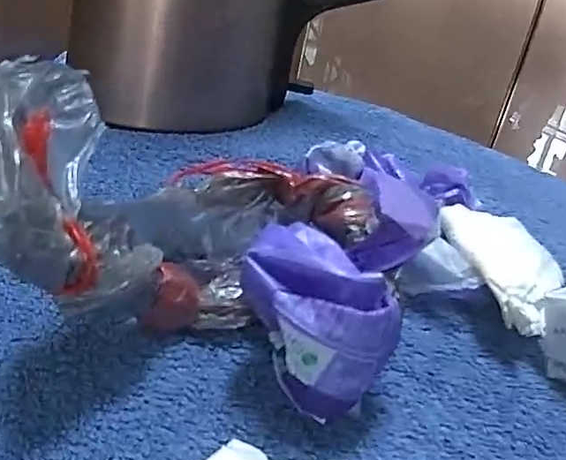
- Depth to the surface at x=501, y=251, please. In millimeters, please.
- roughly 220 millimeters
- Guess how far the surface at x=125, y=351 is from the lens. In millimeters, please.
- roughly 165 millimeters
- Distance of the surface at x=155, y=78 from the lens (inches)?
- roughly 12.4 inches
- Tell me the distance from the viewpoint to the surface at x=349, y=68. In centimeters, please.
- roughly 115.2 centimeters
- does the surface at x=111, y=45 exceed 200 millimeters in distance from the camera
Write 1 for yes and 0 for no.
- 1
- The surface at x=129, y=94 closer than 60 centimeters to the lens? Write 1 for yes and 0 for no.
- 1
